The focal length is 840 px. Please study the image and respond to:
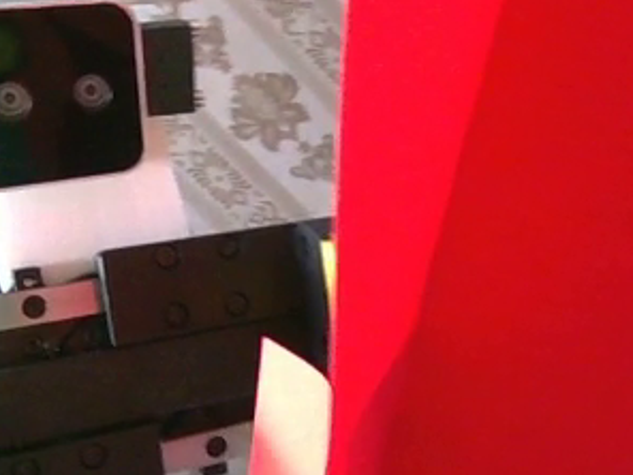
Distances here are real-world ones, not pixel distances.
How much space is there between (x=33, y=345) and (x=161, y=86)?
7.0 centimetres

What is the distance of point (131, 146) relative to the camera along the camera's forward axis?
207 millimetres

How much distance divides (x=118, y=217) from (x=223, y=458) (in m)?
0.070

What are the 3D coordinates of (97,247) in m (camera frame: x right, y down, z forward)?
(-0.055, 0.003, 0.211)

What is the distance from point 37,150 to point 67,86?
0.017m

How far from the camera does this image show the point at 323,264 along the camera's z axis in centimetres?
21.4

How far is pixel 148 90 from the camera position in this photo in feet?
0.671

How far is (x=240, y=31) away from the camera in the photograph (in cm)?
69.6

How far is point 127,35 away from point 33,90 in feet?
0.082

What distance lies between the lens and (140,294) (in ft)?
0.675

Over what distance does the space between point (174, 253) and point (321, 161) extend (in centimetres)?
53.0

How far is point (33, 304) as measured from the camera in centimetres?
20.2

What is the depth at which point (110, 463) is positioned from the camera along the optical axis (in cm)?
20.1

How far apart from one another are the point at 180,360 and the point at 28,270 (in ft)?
0.142

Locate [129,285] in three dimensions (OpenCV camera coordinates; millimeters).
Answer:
(-46, 12, 204)

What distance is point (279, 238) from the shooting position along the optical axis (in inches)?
8.70

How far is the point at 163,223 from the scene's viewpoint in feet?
0.711

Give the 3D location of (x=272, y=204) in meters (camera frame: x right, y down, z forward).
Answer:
(-0.038, -0.028, 0.735)
